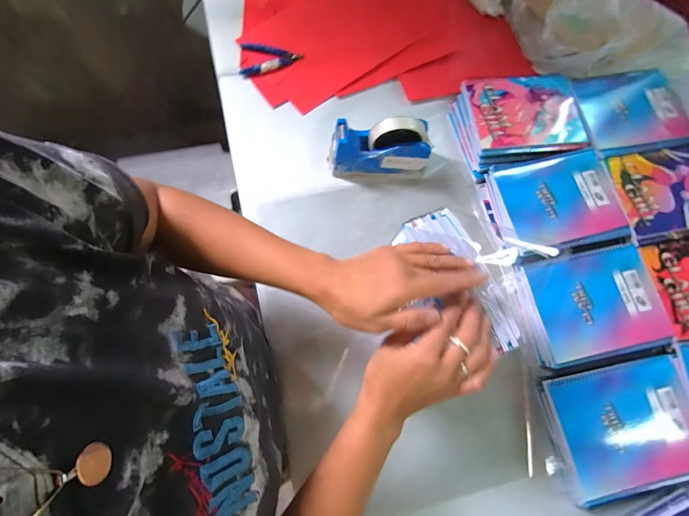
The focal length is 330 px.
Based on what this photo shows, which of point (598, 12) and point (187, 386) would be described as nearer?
point (187, 386)

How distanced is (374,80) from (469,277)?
0.493 meters

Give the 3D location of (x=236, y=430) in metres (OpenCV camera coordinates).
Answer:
(-0.081, 0.130, 0.244)

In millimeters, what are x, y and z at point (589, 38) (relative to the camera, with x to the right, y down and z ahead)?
(441, -396, 587)

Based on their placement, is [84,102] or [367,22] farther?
[84,102]

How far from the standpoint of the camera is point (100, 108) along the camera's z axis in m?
1.029

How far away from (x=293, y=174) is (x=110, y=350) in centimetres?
44.1

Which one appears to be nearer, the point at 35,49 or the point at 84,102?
the point at 35,49

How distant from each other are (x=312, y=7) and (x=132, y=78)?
0.644 metres

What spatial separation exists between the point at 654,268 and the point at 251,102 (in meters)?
0.735

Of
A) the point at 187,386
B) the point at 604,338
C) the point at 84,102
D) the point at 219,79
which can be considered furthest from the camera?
the point at 84,102

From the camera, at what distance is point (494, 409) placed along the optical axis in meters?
0.473

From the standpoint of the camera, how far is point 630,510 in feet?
1.431

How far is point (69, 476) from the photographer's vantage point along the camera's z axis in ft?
0.453

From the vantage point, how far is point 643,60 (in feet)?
2.098

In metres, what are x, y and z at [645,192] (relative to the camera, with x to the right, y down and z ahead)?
(0.513, -0.113, 0.556)

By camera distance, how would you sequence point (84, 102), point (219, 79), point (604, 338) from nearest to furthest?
point (604, 338) → point (219, 79) → point (84, 102)

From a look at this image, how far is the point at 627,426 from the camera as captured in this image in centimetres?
45.2

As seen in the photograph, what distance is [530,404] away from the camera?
1.580ft

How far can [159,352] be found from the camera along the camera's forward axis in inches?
8.16

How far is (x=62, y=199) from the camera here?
21.4cm

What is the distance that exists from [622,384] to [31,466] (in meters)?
0.629

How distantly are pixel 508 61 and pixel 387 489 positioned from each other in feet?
2.471
